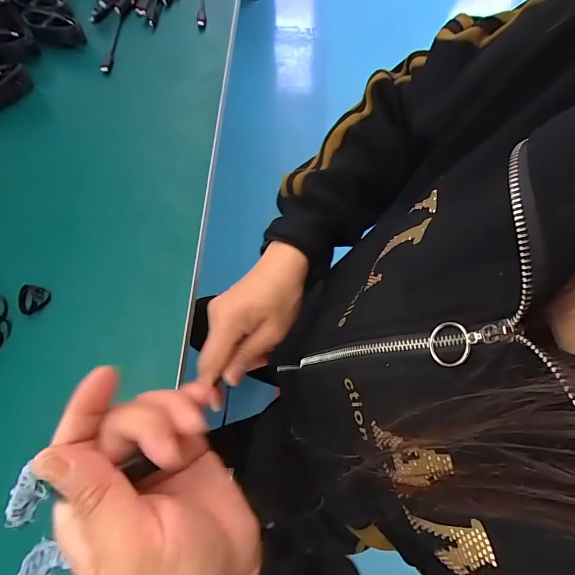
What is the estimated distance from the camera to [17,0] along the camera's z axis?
0.458 meters

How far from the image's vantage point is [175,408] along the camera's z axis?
18.0 cm

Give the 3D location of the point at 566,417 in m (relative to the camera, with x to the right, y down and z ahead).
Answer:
(0.092, 0.043, 0.116)

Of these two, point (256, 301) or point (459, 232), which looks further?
point (256, 301)

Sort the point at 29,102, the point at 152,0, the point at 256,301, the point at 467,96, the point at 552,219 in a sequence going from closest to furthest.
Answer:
the point at 552,219 → the point at 467,96 → the point at 256,301 → the point at 29,102 → the point at 152,0

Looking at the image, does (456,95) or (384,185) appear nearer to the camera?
(456,95)

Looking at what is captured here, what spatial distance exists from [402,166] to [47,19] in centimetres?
49.9

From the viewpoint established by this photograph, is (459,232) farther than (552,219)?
Yes

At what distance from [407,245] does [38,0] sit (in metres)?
0.600

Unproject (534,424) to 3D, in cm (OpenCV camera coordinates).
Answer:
(8.6, 4.8, 12.2)

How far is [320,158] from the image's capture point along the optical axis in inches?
13.31

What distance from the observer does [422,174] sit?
0.870ft

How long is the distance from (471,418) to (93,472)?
0.157m

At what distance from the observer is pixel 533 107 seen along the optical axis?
0.176 metres

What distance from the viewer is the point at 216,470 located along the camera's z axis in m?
0.197

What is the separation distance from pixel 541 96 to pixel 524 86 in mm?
15

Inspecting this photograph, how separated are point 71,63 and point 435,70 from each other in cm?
45.5

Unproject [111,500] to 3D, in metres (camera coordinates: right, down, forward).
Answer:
(-0.072, 0.087, 0.144)

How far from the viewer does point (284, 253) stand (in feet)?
0.990

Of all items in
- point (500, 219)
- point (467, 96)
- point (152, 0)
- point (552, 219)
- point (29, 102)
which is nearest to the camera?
point (552, 219)

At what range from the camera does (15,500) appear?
282 millimetres

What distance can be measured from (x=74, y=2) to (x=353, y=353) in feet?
2.044

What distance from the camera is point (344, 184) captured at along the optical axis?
11.67 inches
